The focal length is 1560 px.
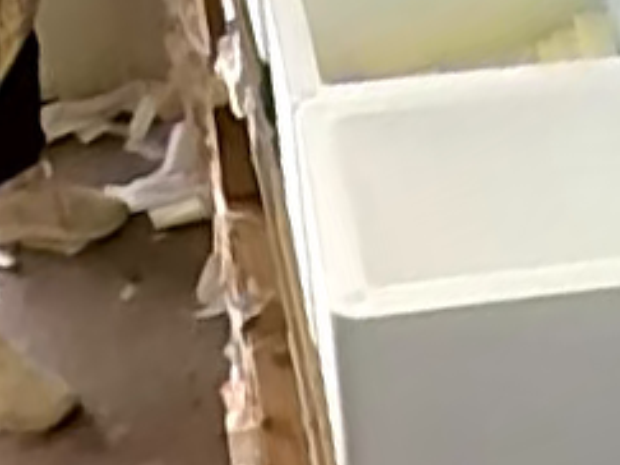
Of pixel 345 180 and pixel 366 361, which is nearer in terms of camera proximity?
pixel 366 361

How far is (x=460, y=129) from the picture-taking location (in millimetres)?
705

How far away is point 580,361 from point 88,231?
167.1cm

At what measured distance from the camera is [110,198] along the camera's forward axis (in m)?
2.26

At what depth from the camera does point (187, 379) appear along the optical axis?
6.485ft

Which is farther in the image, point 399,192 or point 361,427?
point 399,192

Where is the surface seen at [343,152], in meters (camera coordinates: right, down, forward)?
(0.015, -0.036, 0.702)

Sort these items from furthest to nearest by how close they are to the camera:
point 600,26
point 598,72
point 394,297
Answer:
1. point 600,26
2. point 598,72
3. point 394,297

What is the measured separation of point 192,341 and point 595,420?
1406mm

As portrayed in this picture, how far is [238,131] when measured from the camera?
1.07 m

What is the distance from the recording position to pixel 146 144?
2.38 meters

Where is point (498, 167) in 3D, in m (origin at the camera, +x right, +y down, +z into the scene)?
(0.088, -0.030, 0.723)

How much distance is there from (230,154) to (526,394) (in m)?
0.53

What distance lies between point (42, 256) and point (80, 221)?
85mm

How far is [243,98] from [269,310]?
14.2cm

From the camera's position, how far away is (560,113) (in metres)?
0.70

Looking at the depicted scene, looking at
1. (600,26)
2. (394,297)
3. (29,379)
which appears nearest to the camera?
(394,297)

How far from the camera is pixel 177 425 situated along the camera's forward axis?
6.207 ft

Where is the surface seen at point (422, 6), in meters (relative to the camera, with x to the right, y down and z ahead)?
(0.058, -0.117, 0.808)

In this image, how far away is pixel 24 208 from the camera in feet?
7.32

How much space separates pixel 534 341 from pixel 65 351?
4.769 feet

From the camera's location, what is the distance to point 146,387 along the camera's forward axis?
6.404 ft

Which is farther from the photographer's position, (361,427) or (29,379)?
(29,379)
